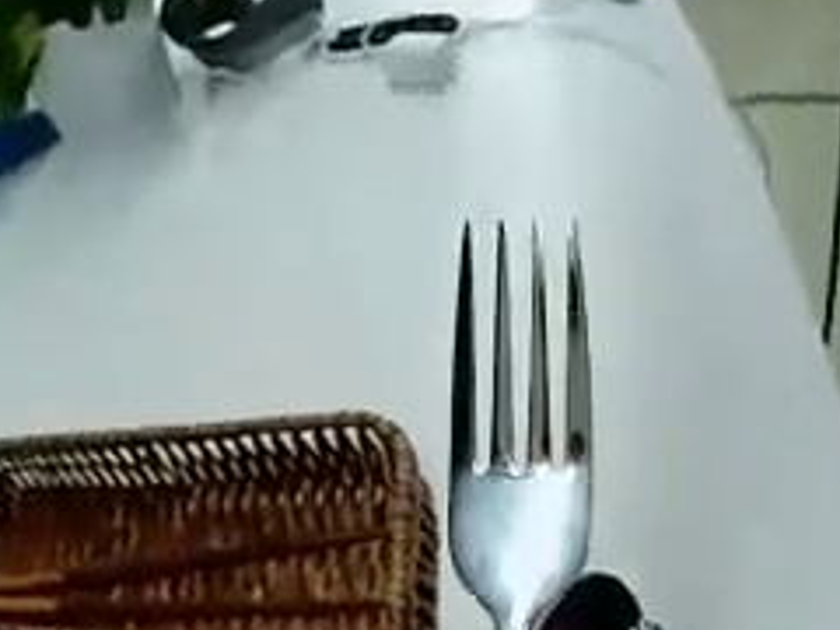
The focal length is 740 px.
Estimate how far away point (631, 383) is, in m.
0.355
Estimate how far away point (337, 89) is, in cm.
56.2
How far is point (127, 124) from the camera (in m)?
0.580
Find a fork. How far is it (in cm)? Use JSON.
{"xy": [519, 509], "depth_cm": 12.5}
